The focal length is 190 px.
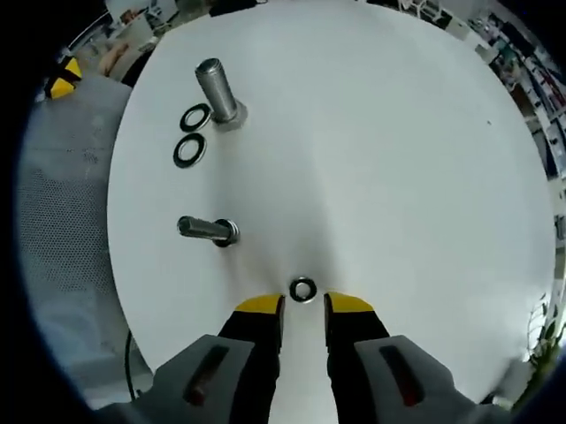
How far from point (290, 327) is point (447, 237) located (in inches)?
6.37

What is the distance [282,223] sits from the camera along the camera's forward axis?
13.5 cm

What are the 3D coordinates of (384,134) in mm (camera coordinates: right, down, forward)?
(82, -72, 150)

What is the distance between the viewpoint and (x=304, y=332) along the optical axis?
12.2 centimetres

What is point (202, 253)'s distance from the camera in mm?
131

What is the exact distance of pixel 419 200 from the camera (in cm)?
14.0

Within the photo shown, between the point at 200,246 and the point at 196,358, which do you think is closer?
the point at 196,358

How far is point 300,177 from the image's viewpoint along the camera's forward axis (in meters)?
0.141

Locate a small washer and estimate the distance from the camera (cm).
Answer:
(302, 289), 12.7 cm

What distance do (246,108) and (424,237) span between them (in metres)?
0.195

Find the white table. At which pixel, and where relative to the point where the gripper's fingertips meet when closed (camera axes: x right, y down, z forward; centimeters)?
(397,159), offset (8.0, -10.3, 1.8)

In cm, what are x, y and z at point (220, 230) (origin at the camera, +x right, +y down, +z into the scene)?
(-4.4, 1.1, 10.3)

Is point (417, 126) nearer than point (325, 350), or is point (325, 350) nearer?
point (325, 350)

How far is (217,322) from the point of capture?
0.399ft

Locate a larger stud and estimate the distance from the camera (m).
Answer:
[215,88], 0.101 m

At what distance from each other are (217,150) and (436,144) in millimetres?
221

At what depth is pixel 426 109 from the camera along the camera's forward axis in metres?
0.160

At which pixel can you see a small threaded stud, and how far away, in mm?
(208, 229), 87 mm

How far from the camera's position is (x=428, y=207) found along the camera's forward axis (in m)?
0.139

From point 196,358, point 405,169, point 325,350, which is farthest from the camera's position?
point 405,169

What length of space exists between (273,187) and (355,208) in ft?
0.211
